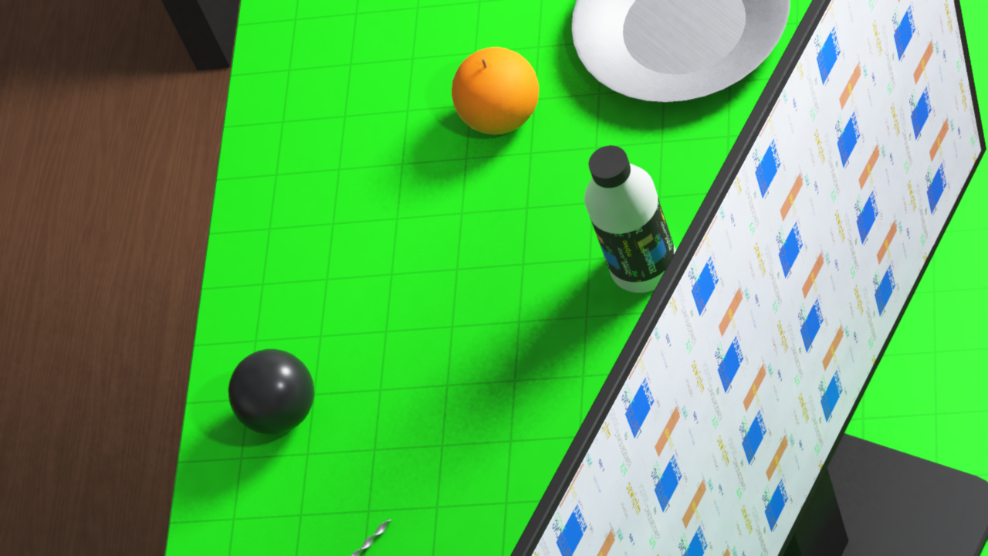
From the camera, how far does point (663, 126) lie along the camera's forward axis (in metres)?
2.538

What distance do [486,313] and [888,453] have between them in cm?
35.2

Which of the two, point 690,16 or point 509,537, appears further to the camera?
point 690,16

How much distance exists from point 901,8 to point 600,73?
0.546m

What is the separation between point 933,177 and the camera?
2191 millimetres

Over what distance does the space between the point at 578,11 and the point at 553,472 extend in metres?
0.424

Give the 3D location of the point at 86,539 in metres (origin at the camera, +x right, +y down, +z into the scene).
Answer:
(-0.448, 0.287, 3.468)

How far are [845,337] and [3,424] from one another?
166.4 cm

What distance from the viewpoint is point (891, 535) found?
7.467 feet

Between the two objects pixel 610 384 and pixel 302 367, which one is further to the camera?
pixel 302 367

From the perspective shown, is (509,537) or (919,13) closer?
(919,13)

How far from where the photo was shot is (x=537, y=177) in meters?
2.539

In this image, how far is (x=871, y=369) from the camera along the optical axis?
7.187 ft

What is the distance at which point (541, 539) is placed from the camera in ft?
5.805

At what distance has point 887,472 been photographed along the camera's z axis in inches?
90.76

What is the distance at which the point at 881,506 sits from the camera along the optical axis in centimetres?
229.0

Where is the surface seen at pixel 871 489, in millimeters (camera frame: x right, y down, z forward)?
(275, 154, 2301)

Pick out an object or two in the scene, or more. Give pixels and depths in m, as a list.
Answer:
- bottle (627, 220): 2.375 m
